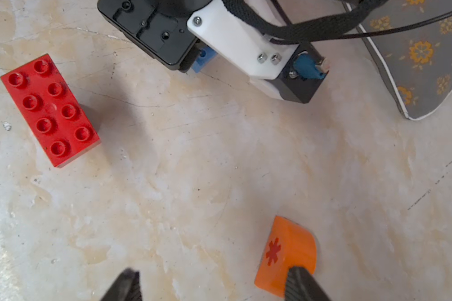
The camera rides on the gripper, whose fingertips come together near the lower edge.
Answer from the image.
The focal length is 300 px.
Measured at the fingertips, my distance to the red asterisk is 20.5 cm.
